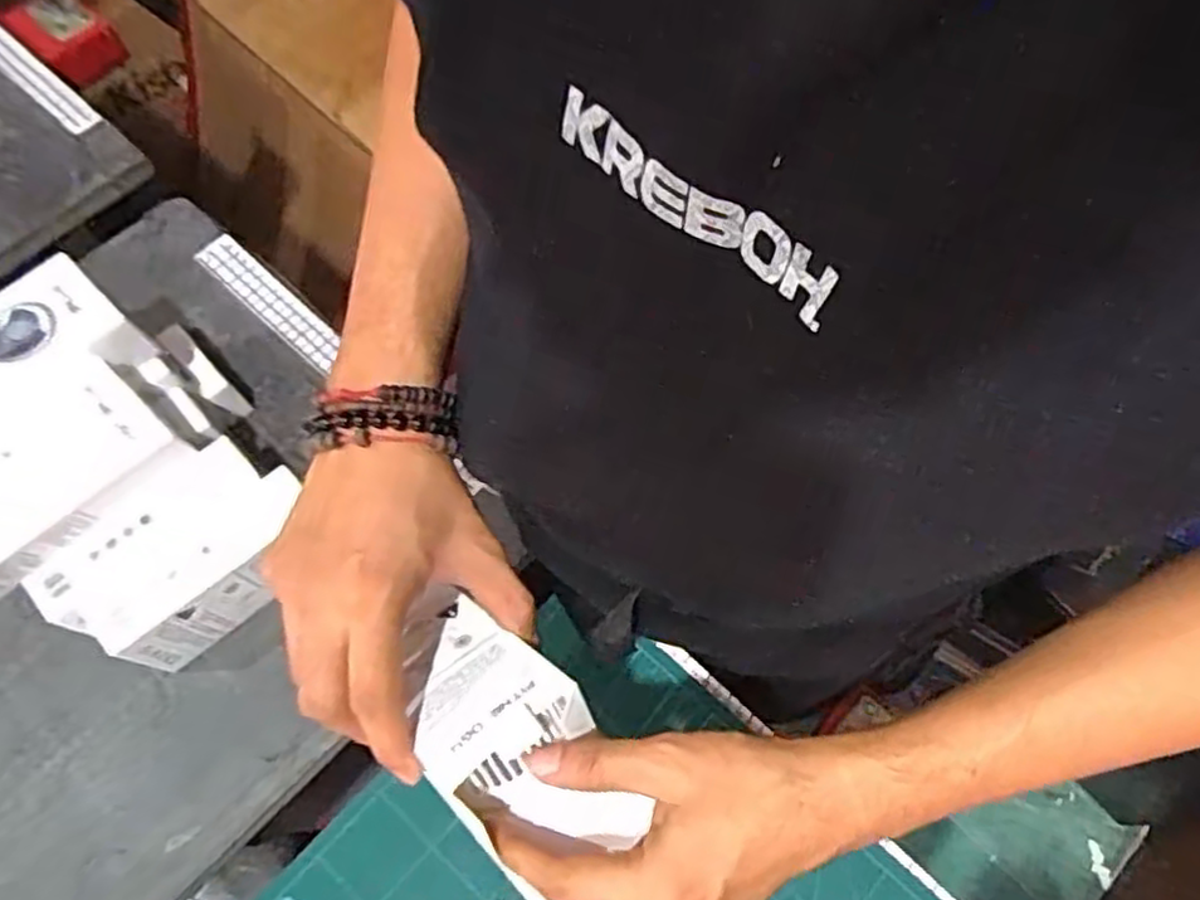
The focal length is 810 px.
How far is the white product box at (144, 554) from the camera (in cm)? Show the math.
Edges: (87, 638), (289, 469)
True span ≈ 17.7 cm
Span in pixels = sqrt((289 - 87)^2 + (638 - 469)^2) = 263 px
Depth = focal length * true span / span in pixels = 810 * 17.7 / 263 = 54.5 cm
